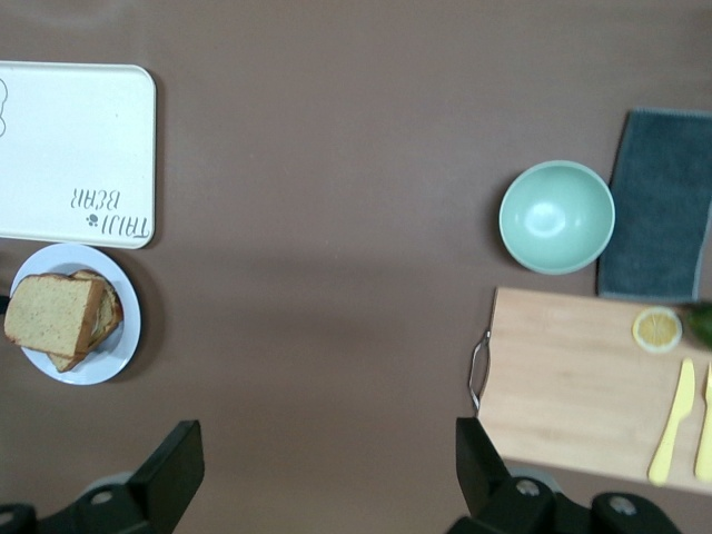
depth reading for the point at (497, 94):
55.7 cm
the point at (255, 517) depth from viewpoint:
68.1 cm
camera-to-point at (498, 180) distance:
57.0 cm
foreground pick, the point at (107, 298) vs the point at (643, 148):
The point at (643, 148)
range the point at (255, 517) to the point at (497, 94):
72.5 cm
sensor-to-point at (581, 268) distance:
56.9 cm
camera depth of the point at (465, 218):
58.2 cm
